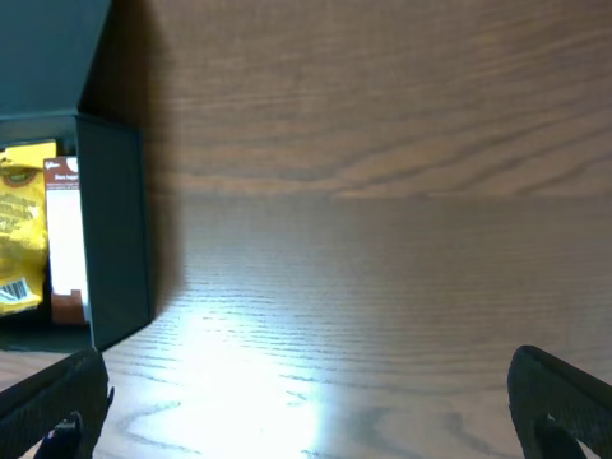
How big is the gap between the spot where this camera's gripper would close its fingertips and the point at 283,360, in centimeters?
28.5

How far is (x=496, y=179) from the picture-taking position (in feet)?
1.06

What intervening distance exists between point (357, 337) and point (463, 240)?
0.390ft

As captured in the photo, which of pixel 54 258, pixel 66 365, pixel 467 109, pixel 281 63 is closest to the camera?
pixel 66 365

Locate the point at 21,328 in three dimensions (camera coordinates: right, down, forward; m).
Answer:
(-0.269, 0.093, 0.385)

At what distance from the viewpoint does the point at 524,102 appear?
1.034ft

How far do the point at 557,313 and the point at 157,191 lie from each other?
1.151 feet

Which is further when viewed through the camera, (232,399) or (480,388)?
(232,399)

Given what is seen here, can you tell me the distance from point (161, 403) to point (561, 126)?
0.42 metres

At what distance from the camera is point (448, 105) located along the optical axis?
1.066 ft

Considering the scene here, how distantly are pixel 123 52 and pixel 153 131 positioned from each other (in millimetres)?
77

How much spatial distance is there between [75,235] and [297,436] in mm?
266

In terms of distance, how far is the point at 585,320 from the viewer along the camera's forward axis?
321 millimetres

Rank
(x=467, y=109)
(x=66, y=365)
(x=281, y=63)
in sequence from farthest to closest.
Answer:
(x=281, y=63)
(x=467, y=109)
(x=66, y=365)

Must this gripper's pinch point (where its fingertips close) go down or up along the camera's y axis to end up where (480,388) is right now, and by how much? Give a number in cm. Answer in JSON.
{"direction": "down", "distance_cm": 9.6}

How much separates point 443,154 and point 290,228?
5.46 inches

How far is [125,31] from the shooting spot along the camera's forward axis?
36.6 centimetres

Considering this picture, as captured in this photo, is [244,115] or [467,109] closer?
[467,109]

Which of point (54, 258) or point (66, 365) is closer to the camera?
point (66, 365)

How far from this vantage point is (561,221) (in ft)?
1.04

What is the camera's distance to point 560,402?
0.244 ft

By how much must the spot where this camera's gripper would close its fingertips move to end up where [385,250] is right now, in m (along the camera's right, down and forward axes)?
(0.067, -0.017, 0.249)

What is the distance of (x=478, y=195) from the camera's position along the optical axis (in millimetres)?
327

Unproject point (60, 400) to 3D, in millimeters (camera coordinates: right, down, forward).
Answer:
(-48, 33, 79)

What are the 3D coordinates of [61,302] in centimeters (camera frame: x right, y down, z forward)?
(-22.5, 6.8, 37.7)

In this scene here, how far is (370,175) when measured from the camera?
1.117 feet

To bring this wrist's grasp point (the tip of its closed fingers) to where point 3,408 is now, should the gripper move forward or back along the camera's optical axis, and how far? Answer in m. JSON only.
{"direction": "back", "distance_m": 0.028}
